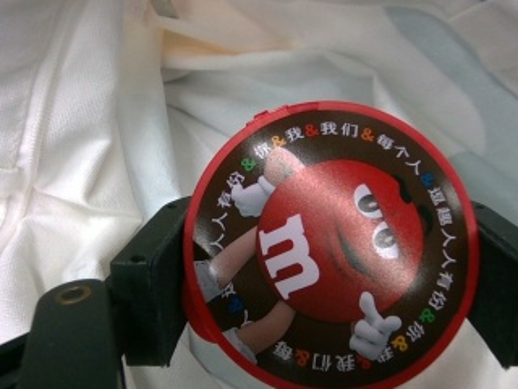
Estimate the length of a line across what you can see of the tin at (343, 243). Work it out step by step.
Real span ≈ 6.6 cm
Edges: (185, 243), (478, 243)
Apparent span = 478 - 185 = 293 px
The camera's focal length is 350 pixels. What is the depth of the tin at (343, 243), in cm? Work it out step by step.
Distance = focal length * real span / apparent span = 350 * 6.6 / 293 = 7.9 cm
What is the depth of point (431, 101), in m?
0.152
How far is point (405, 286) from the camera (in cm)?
7.8
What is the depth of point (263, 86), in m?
0.183
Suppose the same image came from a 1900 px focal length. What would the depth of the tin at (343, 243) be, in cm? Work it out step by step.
Distance = focal length * real span / apparent span = 1900 * 6.6 / 293 = 42.8 cm
